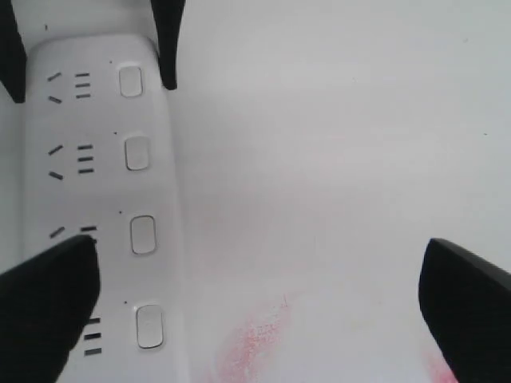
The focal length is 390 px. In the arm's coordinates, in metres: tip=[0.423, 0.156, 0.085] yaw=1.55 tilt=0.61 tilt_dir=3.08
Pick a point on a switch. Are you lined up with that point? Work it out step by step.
Switch: pixel (142, 225)
Spot straight below the gripper: (246, 280)
Error right in the picture ≈ -0.053 m
Error up in the picture ≈ 0.026 m
Picture right, in the arm's axes = (cos(yaw), sin(yaw)) = (cos(1.55), sin(1.55)) = (0.021, 1.000)
Picture up, in the arm's axes = (-sin(yaw), cos(yaw)) = (-1.000, 0.021)
Move = error right · picture right + error up · picture up = -0.053 · (0.021, 1.000) + 0.026 · (-1.000, 0.021) = (-0.027, -0.052) m
Target = tip + move = (0.423, 0.156) + (-0.027, -0.052) = (0.396, 0.104) m
Length of the move = √((-0.027)² + (-0.052)²) = 0.059 m
Lined up (within 0.02 m)? 0.059 ≥ 0.02, so no
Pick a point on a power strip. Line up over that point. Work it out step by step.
Power strip: pixel (100, 177)
Spot straight below the gripper: (246, 280)
Error right in the picture ≈ -0.076 m
Error up in the picture ≈ 0.050 m
Picture right, in the arm's axes = (cos(yaw), sin(yaw)) = (cos(1.55), sin(1.55)) = (0.021, 1.000)
Picture up, in the arm's axes = (-sin(yaw), cos(yaw)) = (-1.000, 0.021)
Move = error right · picture right + error up · picture up = -0.076 · (0.021, 1.000) + 0.050 · (-1.000, 0.021) = (-0.052, -0.075) m
Target = tip + move = (0.423, 0.156) + (-0.052, -0.075) = (0.371, 0.081) m
Length of the move = √((-0.052)² + (-0.075)²) = 0.091 m
Lined up before the move (within 0.02 m)? 0.091 ≥ 0.02, so no
